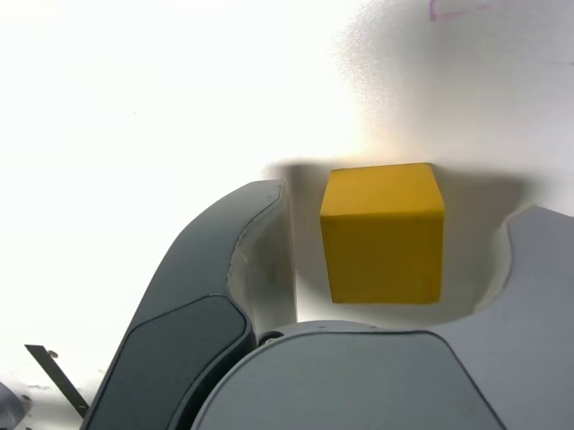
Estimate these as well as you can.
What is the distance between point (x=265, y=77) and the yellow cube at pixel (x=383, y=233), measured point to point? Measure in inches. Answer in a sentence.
The direct distance between point (x=265, y=77) and the yellow cube at pixel (x=383, y=233) works out to 3.0 inches.
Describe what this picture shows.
A grey robot gripper is open around a yellow-orange block on a bright white surface.
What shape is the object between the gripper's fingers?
It is shaped like a cube.
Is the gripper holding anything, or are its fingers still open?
Nothing appears to be held; the fingers are open.
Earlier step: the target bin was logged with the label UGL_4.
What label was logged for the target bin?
UGL_4
